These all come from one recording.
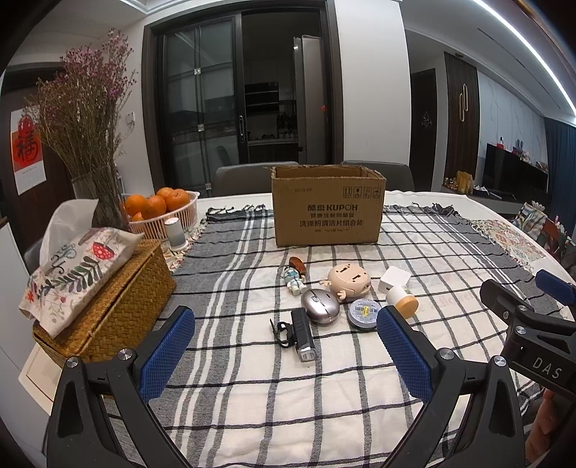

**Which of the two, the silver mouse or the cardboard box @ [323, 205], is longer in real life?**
the cardboard box

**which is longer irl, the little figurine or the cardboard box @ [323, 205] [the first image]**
the cardboard box

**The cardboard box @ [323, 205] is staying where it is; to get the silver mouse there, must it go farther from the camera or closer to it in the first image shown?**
farther

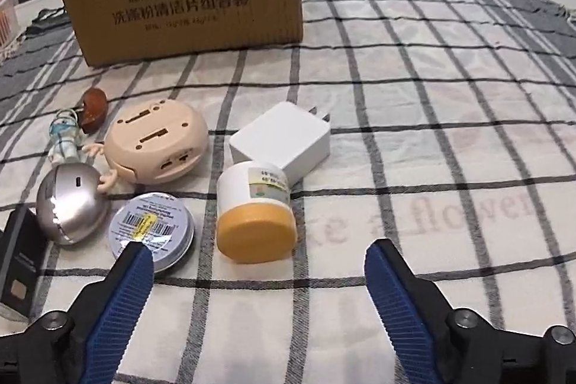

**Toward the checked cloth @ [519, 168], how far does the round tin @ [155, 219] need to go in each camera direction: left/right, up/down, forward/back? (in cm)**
23.8 centimeters right / 2.6 centimeters up / 1.1 centimeters forward

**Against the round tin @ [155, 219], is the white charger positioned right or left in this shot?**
right

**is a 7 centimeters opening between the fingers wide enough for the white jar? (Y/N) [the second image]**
Y

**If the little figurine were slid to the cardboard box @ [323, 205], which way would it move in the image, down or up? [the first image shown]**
up

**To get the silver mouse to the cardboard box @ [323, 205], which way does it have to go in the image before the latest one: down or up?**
up

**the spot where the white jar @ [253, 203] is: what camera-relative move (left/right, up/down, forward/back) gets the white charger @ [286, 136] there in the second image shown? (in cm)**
2.0 centimeters left / 3.3 centimeters down / 5.3 centimeters back

